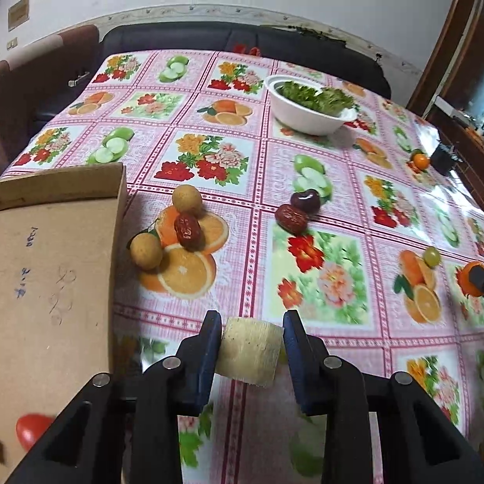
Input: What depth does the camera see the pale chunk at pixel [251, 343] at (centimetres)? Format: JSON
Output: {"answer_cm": 10.1}
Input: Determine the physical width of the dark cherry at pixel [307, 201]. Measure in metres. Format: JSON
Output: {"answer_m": 0.028}
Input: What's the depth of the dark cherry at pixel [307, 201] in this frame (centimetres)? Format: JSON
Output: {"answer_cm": 21.4}
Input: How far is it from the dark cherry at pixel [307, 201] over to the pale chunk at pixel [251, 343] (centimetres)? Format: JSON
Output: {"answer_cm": 15.2}
